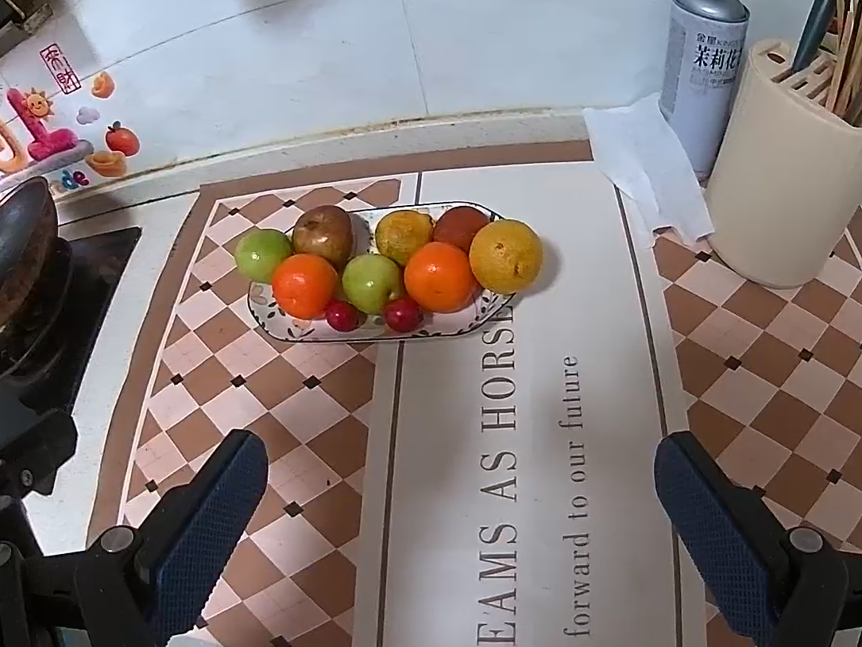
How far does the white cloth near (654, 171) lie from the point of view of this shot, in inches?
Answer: approx. 19.1 inches
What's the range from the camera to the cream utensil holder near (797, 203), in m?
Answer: approx. 0.337 metres
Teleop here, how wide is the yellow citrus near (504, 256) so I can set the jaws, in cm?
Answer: approx. 6.1 centimetres
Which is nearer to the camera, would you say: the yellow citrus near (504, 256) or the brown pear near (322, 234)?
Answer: the yellow citrus
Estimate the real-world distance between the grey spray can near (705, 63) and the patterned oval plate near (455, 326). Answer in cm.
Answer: approx. 34.7 centimetres
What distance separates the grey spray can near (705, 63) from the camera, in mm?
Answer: approx. 389 millimetres
